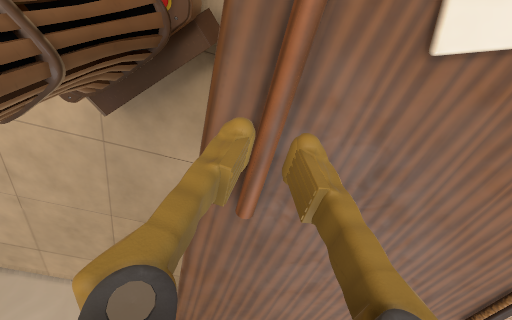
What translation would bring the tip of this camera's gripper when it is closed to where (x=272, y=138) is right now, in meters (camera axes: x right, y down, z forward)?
(0.006, -0.011, 0.065)

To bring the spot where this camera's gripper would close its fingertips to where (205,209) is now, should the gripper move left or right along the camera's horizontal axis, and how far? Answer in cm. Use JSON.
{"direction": "left", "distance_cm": 2.7}

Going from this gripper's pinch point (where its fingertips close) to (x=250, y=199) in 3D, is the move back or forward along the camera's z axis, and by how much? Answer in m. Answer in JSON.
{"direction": "forward", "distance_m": 0.104}

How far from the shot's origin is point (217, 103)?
20.7 centimetres

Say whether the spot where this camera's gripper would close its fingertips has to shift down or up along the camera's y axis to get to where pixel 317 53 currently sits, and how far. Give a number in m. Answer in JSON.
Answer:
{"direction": "up", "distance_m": 0.072}

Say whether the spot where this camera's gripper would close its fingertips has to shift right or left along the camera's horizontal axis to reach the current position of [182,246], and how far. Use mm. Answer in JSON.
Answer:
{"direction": "left", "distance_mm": 30}

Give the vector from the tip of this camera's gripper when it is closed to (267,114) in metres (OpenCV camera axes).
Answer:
(0.002, -0.029, 0.056)

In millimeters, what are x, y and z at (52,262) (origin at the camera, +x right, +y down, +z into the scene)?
(-1393, 702, 1706)

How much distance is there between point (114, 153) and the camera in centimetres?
115.6

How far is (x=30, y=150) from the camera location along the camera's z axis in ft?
3.84

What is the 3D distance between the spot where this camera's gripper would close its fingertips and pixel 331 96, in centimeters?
9.4

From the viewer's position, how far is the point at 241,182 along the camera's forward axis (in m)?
0.25

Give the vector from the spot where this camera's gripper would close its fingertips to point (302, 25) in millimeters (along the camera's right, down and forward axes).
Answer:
(22, -77, 18)

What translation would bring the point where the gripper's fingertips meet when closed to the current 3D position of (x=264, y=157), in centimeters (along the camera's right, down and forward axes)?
(0.0, 0.4, 7.6)

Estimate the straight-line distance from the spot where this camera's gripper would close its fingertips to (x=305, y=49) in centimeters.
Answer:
7.6

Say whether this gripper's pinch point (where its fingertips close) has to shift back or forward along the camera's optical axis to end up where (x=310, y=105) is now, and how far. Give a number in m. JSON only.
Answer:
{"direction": "forward", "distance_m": 0.068}

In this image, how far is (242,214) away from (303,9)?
18.3 cm

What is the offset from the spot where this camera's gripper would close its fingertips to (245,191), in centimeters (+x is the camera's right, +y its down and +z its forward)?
(-1.7, 3.6, 10.1)
